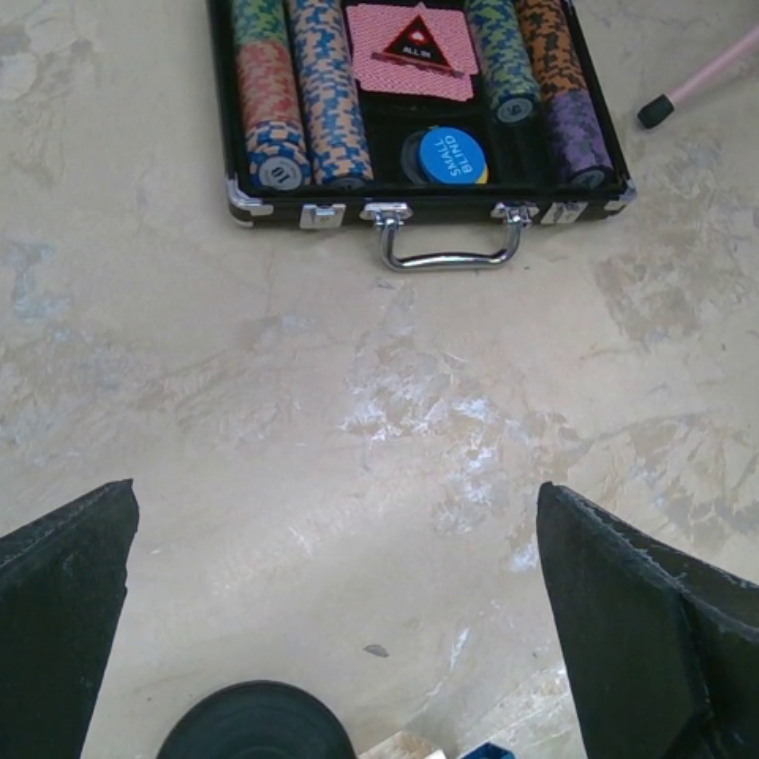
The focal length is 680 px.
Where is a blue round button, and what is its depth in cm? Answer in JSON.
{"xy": [453, 158], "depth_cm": 49.1}
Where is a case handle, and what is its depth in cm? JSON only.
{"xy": [388, 214], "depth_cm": 45.1}
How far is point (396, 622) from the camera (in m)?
0.401
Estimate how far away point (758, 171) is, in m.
0.598
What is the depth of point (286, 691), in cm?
37.0
